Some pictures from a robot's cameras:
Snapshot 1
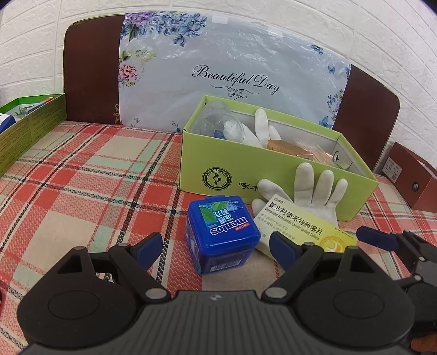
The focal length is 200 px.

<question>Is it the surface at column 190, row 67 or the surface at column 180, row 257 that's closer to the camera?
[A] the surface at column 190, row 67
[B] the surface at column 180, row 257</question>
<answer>B</answer>
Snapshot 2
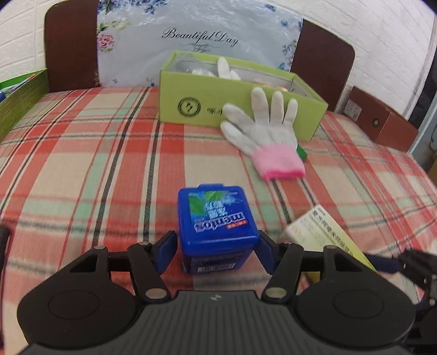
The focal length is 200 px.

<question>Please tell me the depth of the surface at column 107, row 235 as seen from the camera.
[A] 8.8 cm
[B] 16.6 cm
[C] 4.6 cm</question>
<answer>B</answer>
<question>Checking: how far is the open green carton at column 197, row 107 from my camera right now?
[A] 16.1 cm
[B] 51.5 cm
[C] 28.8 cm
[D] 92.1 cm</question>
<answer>C</answer>
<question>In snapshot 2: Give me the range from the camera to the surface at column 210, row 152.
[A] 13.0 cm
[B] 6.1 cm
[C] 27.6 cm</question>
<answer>C</answer>
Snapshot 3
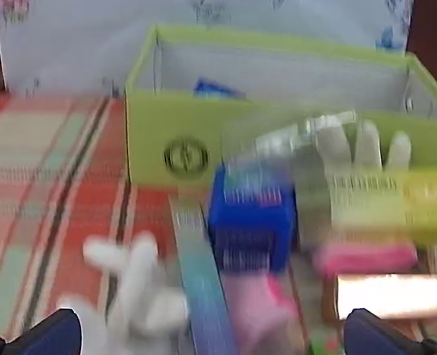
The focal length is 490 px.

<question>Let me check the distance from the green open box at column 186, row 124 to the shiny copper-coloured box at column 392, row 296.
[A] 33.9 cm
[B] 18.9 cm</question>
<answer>B</answer>
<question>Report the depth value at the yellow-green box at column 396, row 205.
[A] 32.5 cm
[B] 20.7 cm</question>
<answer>A</answer>
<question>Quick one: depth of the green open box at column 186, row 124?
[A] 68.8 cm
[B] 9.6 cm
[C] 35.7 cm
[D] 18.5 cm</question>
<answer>C</answer>
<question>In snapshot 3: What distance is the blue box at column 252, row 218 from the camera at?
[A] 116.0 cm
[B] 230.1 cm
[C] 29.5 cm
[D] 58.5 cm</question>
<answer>C</answer>
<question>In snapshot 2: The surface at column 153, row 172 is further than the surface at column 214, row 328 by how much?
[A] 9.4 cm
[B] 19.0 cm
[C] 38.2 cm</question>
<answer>B</answer>
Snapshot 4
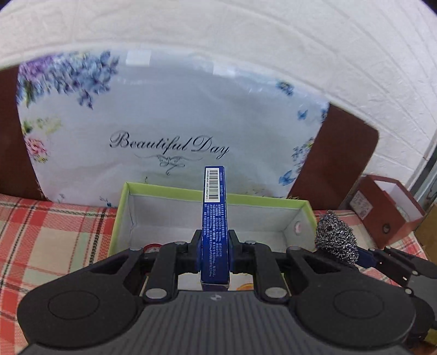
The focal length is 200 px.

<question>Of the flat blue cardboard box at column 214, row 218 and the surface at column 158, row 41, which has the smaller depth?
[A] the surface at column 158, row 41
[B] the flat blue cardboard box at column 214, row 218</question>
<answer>B</answer>
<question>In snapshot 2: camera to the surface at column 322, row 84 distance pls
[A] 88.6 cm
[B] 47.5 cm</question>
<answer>B</answer>
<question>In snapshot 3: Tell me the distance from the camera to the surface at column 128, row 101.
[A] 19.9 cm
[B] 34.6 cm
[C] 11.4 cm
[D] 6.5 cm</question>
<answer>B</answer>
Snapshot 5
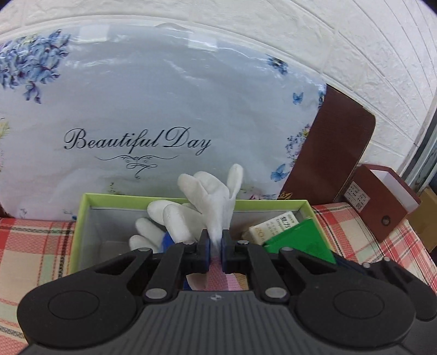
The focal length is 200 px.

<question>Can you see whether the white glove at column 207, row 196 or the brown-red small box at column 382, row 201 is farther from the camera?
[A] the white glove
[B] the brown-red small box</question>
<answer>B</answer>
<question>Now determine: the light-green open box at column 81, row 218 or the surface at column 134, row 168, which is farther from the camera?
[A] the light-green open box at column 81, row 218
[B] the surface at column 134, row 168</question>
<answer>B</answer>
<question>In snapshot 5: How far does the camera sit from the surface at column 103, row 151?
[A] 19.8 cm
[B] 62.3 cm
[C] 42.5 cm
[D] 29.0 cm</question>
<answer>A</answer>
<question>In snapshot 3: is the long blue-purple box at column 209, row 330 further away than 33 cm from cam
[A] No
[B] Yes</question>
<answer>A</answer>
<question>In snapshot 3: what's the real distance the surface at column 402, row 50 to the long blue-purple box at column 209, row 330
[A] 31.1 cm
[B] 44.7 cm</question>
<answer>B</answer>
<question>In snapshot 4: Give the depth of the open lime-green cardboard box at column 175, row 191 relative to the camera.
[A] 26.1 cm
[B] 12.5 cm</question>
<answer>A</answer>
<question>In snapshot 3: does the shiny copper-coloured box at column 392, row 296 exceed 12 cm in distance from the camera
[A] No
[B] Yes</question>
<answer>B</answer>
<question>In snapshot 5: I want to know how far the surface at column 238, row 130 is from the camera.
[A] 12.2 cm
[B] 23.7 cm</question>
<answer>B</answer>
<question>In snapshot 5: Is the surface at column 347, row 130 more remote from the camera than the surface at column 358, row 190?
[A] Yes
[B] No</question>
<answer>B</answer>
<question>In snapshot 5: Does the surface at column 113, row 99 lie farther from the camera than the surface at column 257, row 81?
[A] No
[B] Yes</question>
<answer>A</answer>
